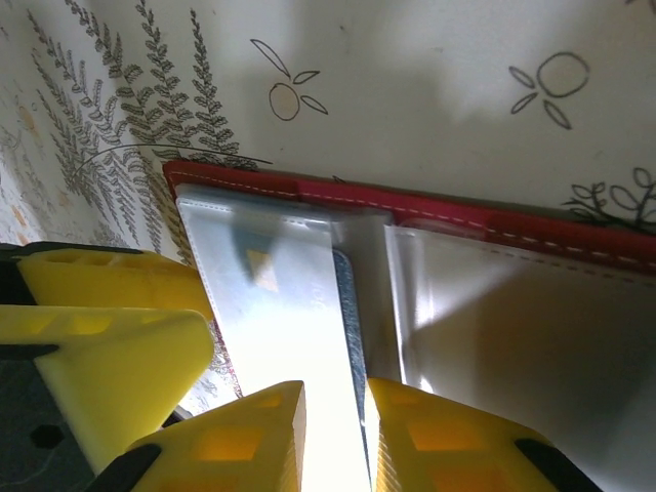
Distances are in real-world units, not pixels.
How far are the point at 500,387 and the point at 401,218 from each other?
0.04 meters

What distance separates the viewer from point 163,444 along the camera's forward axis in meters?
0.06

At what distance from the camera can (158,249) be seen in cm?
16.6

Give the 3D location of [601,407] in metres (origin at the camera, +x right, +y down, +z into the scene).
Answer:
(0.047, 0.028, 0.068)

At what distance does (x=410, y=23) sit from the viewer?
0.199 feet

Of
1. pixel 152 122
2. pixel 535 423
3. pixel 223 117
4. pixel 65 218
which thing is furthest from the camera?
pixel 65 218

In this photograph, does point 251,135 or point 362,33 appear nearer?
point 362,33

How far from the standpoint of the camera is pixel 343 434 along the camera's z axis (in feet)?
0.38

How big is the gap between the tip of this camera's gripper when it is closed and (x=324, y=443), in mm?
42

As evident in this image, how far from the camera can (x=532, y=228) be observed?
0.205ft

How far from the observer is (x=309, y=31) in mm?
72

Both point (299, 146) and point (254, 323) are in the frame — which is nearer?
point (299, 146)

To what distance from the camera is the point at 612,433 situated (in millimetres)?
69

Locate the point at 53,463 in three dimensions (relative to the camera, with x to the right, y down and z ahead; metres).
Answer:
(-0.060, 0.047, 0.086)

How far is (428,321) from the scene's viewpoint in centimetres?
8.5

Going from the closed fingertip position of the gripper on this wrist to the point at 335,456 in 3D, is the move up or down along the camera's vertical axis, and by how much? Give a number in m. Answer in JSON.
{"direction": "down", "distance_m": 0.031}

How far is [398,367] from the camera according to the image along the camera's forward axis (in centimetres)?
9.8

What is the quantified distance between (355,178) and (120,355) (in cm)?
6.7

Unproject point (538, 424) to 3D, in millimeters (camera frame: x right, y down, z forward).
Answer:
(41, 36, 79)

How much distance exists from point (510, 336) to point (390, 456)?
1.24 inches

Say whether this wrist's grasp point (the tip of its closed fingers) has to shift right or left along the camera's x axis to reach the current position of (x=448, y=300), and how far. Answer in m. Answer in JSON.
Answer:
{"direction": "right", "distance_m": 0.022}

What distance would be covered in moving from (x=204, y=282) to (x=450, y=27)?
96 mm

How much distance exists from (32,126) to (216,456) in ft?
0.68

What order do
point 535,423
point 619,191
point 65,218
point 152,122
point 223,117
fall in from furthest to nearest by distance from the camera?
point 65,218 > point 152,122 > point 223,117 > point 535,423 > point 619,191

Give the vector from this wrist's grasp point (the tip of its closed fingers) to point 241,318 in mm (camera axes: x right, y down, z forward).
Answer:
(-28, -14, 25)

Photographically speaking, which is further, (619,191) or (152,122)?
(152,122)

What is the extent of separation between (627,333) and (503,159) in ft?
0.11
